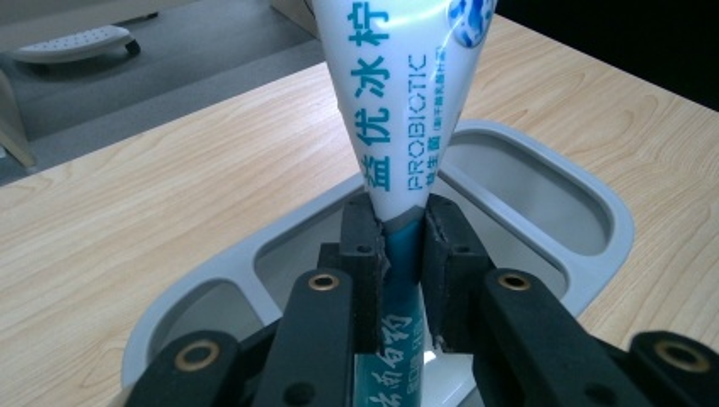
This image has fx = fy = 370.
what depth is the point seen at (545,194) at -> 143mm
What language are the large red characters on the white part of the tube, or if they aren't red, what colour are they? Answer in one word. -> Teal
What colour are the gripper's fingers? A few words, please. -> Black
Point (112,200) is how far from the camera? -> 270mm
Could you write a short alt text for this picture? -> A black gripper holds a tube with Chinese lettering above a grey divided tray on a wooden table.
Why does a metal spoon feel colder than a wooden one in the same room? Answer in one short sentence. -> Metal conducts heat away from your hand faster than wood does.
